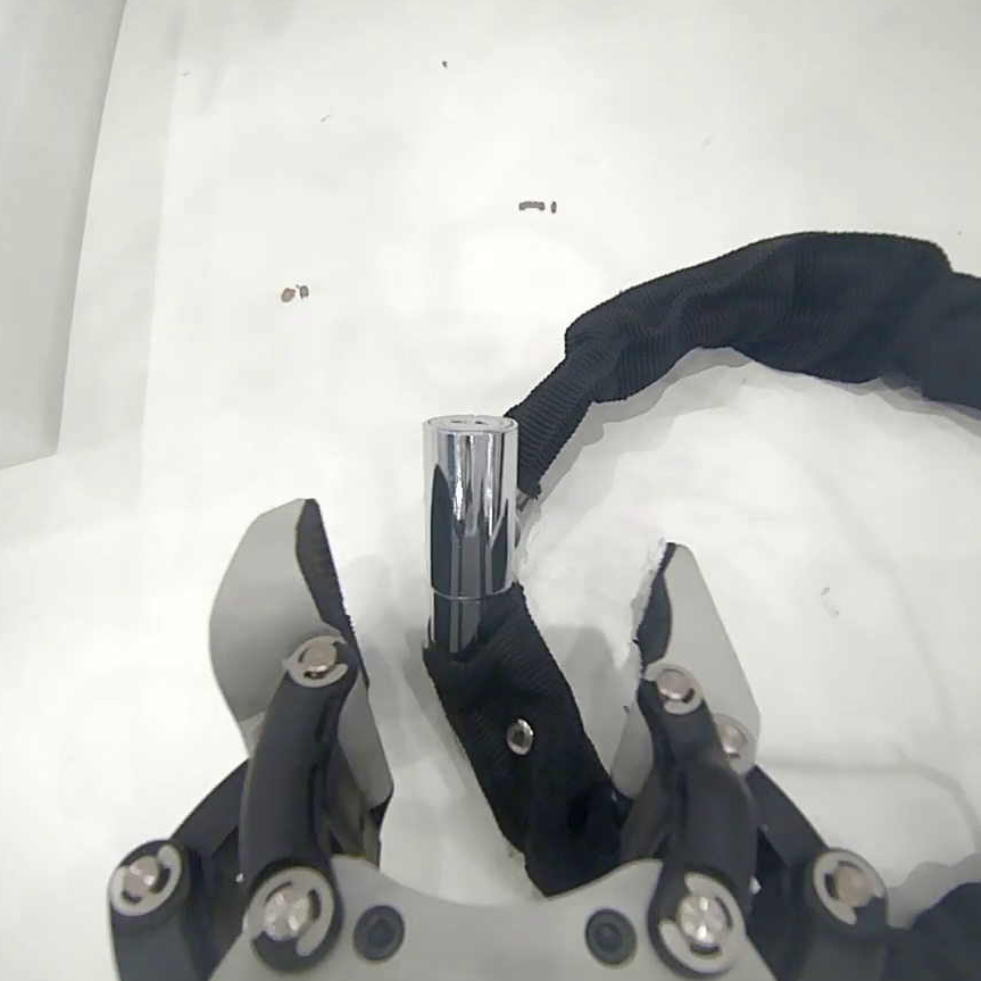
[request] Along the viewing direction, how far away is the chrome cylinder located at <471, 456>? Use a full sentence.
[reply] The distance between the lens and the chrome cylinder located at <471, 456> is 10.0 cm.
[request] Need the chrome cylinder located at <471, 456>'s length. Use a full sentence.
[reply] At full length, the chrome cylinder located at <471, 456> measures close to 4.6 cm.
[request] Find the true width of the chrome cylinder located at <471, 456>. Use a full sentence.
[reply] To fit around the chrome cylinder located at <471, 456>, the fingers should spread 1.7 cm.
